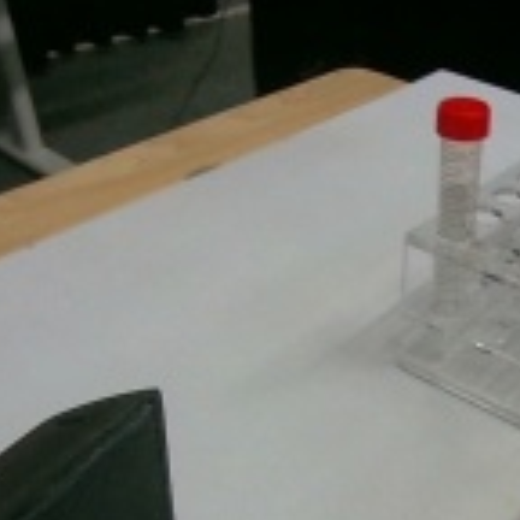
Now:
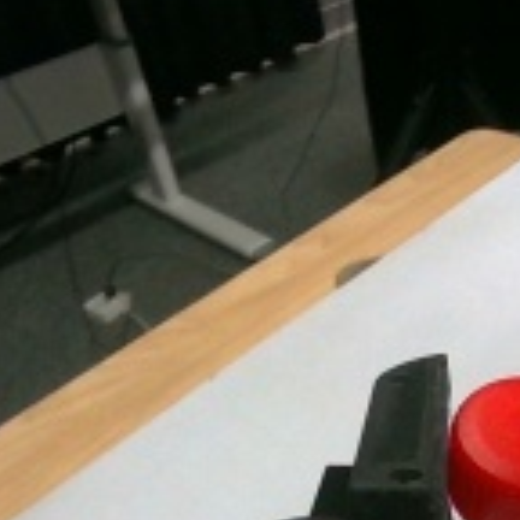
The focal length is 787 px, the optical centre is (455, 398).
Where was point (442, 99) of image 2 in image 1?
hidden
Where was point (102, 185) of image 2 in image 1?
out of view
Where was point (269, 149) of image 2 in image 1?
[146, 114]
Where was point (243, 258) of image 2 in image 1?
hidden
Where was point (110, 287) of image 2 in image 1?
out of view
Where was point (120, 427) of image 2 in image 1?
out of view
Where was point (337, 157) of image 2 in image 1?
hidden
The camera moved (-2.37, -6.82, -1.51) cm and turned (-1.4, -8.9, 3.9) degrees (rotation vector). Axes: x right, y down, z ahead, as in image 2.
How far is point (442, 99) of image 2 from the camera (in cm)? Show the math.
Same point in image 1: hidden, so can't triangulate
Depth ≈ 157.9 cm
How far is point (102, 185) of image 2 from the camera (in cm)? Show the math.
Same point in image 1: out of view, so can't triangulate
Depth ≈ 201.8 cm
